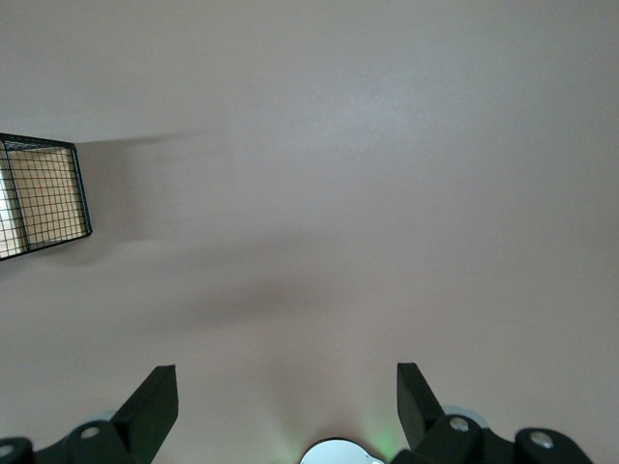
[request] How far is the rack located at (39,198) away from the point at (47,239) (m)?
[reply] 0.07 meters
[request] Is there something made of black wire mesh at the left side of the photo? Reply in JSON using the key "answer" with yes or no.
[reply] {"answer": "yes"}
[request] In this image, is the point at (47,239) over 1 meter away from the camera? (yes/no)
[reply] No
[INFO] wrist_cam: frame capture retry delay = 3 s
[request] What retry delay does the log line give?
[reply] 3 s
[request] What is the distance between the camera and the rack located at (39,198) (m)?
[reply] 0.57 meters
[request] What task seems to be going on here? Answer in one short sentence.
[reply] No clear task is visible; the gripper is just facing a mostly bare, pale surface.
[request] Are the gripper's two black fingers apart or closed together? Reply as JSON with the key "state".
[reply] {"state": "apart"}
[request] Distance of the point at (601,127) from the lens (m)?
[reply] 0.61 meters
